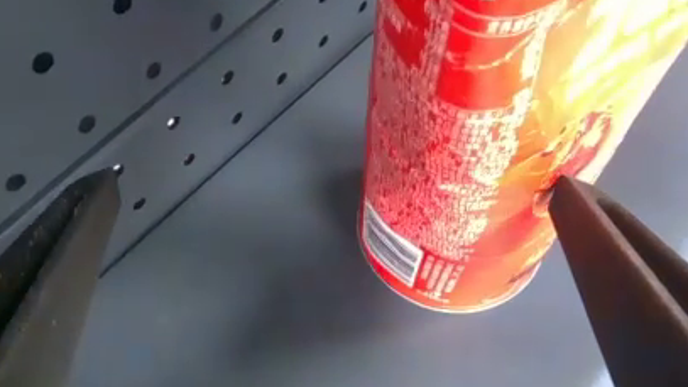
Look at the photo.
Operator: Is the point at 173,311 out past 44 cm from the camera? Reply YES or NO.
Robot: NO.
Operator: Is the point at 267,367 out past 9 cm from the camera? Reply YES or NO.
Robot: YES.
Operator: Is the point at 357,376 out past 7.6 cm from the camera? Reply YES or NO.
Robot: YES.
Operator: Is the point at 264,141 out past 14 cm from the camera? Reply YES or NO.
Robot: YES.
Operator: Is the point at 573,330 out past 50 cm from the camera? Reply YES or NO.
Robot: NO.
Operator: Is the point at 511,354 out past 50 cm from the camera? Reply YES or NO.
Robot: NO.
